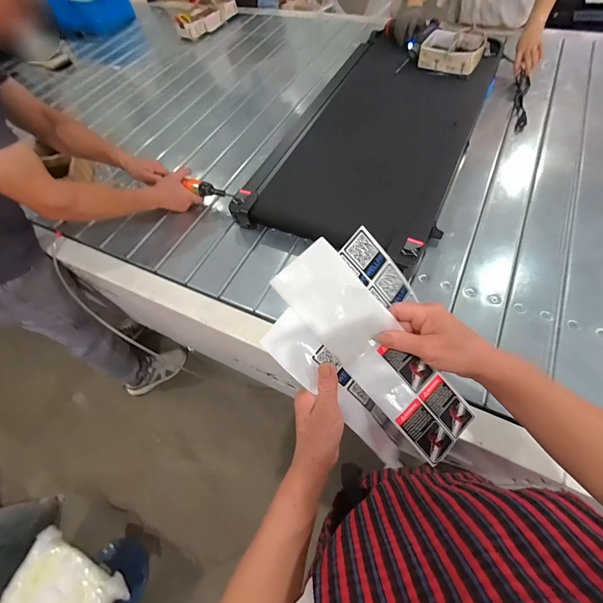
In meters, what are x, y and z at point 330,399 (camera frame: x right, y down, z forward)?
(0.031, 0.100, 0.317)

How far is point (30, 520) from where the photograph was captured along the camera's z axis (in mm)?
1167

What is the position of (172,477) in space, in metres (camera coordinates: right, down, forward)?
(-0.530, 0.731, 1.330)

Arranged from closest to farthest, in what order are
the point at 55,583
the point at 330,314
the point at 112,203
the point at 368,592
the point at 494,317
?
1. the point at 368,592
2. the point at 330,314
3. the point at 494,317
4. the point at 112,203
5. the point at 55,583

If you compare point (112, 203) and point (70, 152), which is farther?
point (70, 152)

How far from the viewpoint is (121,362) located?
3.982 feet

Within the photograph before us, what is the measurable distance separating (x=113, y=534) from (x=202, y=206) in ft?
4.095

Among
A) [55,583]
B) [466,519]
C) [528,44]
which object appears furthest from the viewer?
[528,44]

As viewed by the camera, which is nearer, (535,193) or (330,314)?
(330,314)

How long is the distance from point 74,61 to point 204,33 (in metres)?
0.834

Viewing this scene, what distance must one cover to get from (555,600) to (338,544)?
149mm

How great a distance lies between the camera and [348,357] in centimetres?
33.2

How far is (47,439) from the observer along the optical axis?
1.491 meters

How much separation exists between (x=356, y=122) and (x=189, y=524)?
1.625m

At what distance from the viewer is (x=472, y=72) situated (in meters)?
0.965

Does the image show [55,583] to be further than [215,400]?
No

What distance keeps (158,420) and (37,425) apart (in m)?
0.601

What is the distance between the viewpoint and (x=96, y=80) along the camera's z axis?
1.918 metres

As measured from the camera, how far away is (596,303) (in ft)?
2.016

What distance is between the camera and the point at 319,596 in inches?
8.41

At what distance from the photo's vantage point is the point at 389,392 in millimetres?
333

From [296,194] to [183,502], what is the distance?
50.40 inches

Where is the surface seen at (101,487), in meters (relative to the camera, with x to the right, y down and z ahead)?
(-0.796, 0.746, 1.299)
